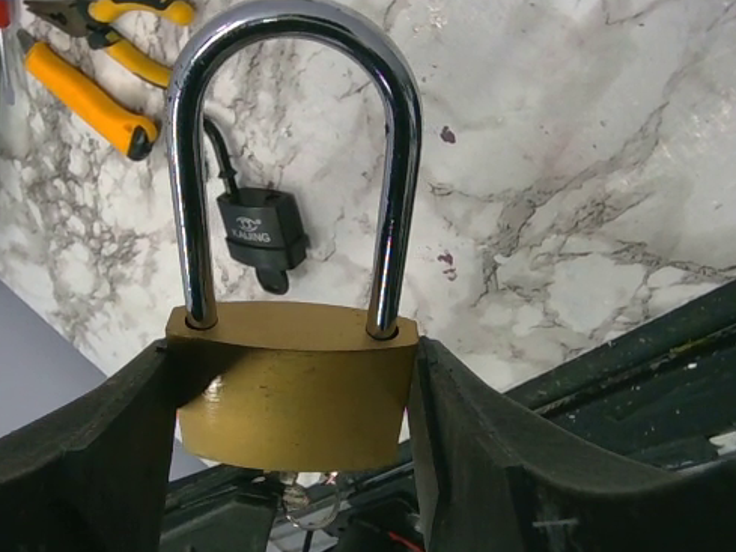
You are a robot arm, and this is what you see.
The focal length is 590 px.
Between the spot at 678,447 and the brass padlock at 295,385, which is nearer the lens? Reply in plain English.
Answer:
Looks like the brass padlock at 295,385.
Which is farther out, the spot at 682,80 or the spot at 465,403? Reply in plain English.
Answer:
The spot at 682,80, I'd say.
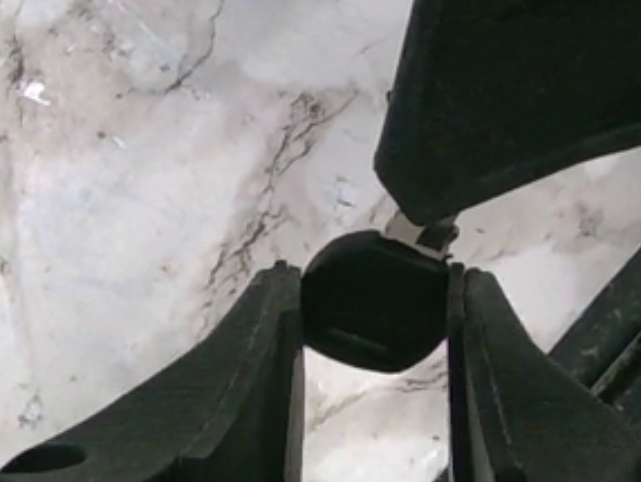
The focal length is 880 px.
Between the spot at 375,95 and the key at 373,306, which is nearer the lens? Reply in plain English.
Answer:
Looks like the key at 373,306.
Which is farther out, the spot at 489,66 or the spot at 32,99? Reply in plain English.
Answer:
The spot at 32,99, I'd say.
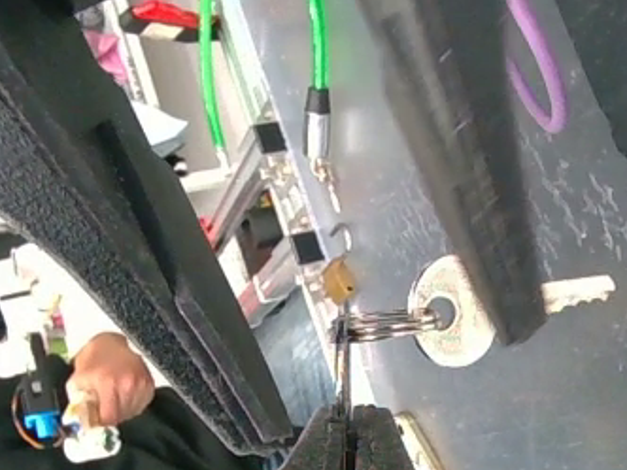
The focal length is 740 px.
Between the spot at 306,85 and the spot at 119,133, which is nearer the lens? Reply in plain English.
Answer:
Looks like the spot at 119,133.
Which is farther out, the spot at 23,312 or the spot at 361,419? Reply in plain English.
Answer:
The spot at 23,312, I'd say.
